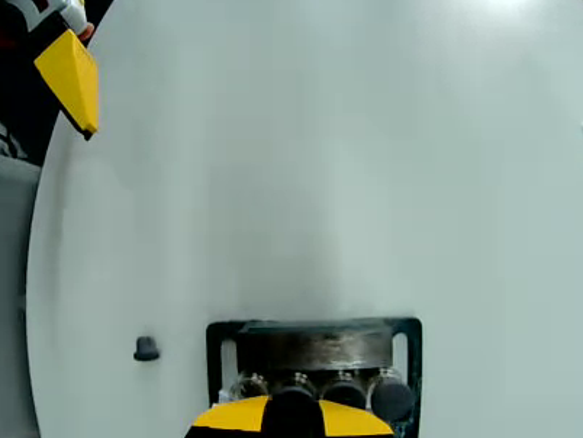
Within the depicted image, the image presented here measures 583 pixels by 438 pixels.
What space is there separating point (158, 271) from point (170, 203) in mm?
50

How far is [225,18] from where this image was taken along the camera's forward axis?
268mm

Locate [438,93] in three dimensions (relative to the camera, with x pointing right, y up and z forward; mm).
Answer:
(125, 110, 227)

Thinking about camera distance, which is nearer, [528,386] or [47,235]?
[528,386]

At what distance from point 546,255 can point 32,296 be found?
446mm

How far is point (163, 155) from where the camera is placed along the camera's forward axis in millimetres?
225

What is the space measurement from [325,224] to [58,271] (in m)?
0.225

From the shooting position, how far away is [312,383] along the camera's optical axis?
0.132 meters

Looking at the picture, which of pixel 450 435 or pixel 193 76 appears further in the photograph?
pixel 193 76

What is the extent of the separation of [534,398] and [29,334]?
0.442m

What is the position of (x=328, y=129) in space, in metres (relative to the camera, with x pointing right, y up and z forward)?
(0.027, 0.067, 0.221)

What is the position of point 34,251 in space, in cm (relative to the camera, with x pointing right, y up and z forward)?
(-24.1, -2.2, 21.4)

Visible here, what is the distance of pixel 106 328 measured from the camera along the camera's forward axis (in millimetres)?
191

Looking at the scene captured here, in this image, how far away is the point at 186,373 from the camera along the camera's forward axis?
18.0cm

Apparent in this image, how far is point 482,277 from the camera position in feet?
0.608

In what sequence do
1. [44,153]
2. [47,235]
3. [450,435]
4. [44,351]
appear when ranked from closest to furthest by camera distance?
[450,435], [44,351], [47,235], [44,153]

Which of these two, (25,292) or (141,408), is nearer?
(141,408)

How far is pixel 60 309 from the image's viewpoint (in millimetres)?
197

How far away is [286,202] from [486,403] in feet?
0.683

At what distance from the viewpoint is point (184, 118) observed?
0.234 metres

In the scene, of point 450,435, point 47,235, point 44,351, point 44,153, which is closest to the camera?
point 450,435

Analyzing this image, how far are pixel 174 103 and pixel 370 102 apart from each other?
161 millimetres

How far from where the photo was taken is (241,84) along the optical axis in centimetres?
23.9
